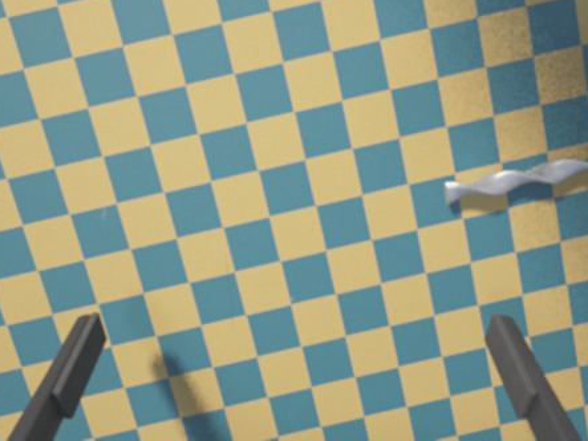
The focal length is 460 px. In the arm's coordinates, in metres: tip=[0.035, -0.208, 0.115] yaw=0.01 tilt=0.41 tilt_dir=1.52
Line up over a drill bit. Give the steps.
Drill bit: pixel (547, 173)
Where the gripper would land: (295, 301)
Error right in the picture ≈ 0.070 m
Error up in the picture ≈ 0.039 m
Picture right, in the arm's axes = (cos(yaw), sin(yaw)) = (cos(0.01), sin(0.01)) = (1.000, 0.010)
Picture up, in the arm's axes = (-sin(yaw), cos(yaw)) = (-0.010, 1.000)
Move = error right * picture right + error up * picture up = 0.070 * (1.000, 0.010) + 0.039 * (-0.010, 1.000) = (0.070, 0.040) m
Goal = tip + move = (0.035, -0.208) + (0.070, 0.040) = (0.105, -0.168) m
Length of the move = sqrt(0.070^2 + 0.040^2) = 0.081 m
Lined up before the move (within 0.02 m)? 0.081 >= 0.02, so no
